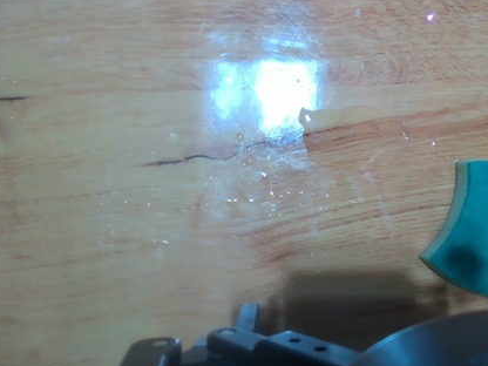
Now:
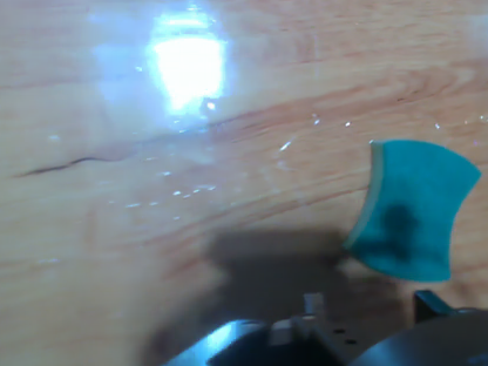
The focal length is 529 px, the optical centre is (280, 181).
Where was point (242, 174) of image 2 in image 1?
[331, 181]
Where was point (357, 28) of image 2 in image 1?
[450, 55]
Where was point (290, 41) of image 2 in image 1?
[385, 64]
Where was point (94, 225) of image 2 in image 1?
[198, 215]
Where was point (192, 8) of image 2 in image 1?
[298, 31]
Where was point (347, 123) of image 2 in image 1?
[434, 142]
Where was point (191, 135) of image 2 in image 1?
[289, 142]
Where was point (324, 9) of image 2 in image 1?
[420, 37]
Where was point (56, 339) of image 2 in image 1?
[157, 312]
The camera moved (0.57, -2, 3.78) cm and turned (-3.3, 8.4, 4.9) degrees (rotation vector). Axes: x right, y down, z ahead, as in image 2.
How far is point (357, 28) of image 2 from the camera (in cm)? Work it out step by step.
Same point in image 1: (450, 55)
Lens distortion: small
Without the rotation = (450, 55) rotated by (3.3, -8.4, -4.9) degrees = (357, 17)
Parallax in y = 17 - 28 = -11 px
Pixels from centre = 17 - 181 = -164 px
Depth = (focal length * move down - pixels from centre * move ahead) / parallax = (529 * (-2) - (-164) * 3.78) / (-11) = (-1058 - (-619.92)) / (-11) = -438.08 / (-11) = 39.8 cm
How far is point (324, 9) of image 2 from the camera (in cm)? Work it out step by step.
Same point in image 1: (420, 37)
Lens distortion: small
Without the rotation = (420, 37) rotated by (3.3, -8.4, -4.9) degrees = (328, 0)
Parallax in y = 0 - 9 = -9 px, too small to triangulate
Depth by eye ~ 39.0 cm
